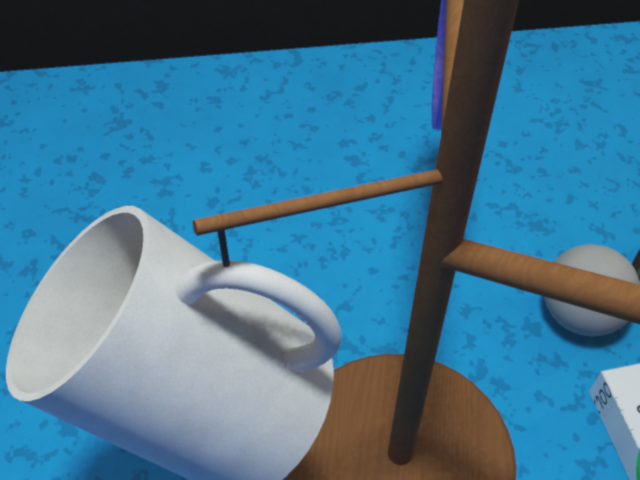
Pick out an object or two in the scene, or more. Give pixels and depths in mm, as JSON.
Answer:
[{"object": "mug", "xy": [176, 352], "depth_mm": 276}]

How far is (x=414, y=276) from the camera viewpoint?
581mm

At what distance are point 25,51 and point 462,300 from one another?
0.690m

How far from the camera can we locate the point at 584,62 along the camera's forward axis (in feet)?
2.393

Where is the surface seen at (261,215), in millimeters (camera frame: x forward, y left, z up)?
(252, 19, 8)

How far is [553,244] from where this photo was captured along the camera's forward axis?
599 millimetres

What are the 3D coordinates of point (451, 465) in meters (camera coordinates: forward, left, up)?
(0.478, -0.080, -0.137)

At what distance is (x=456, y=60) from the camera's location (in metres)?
0.240

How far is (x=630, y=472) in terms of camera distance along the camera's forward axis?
0.484 m

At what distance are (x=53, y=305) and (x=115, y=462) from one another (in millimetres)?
201

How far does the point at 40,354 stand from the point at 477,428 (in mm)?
284

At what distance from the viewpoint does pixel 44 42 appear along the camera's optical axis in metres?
0.979

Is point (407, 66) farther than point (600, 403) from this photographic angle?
Yes

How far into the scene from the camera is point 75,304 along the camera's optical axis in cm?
33.4

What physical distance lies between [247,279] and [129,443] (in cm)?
8.3

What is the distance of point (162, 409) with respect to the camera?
0.281 m

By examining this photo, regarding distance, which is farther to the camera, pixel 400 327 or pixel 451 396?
pixel 400 327

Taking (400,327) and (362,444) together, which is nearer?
(362,444)
